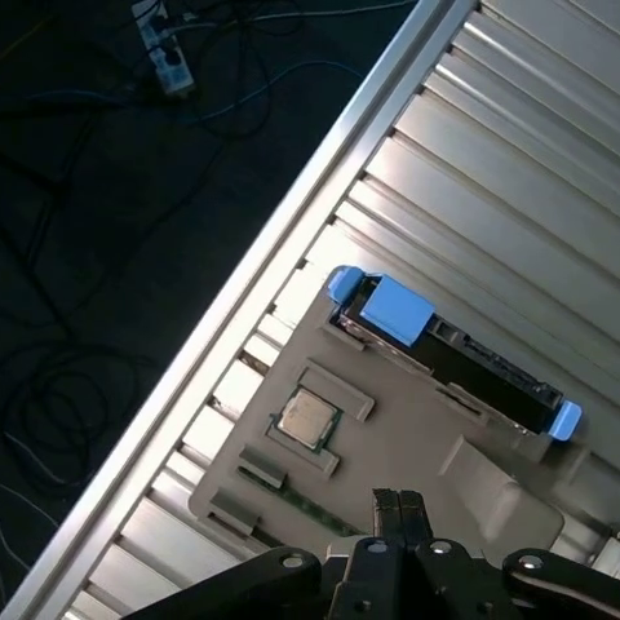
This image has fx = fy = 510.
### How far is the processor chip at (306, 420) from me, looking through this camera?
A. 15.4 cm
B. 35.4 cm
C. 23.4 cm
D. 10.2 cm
B.

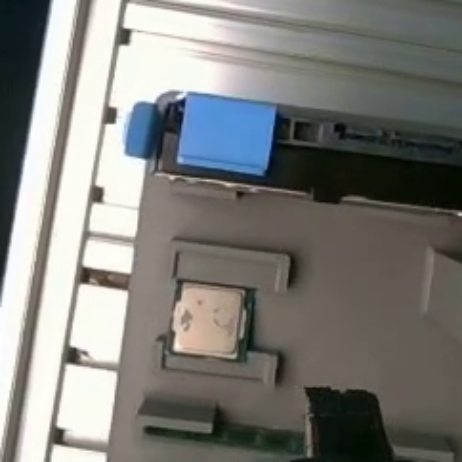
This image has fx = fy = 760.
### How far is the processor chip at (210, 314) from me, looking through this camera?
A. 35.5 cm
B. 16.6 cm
A.

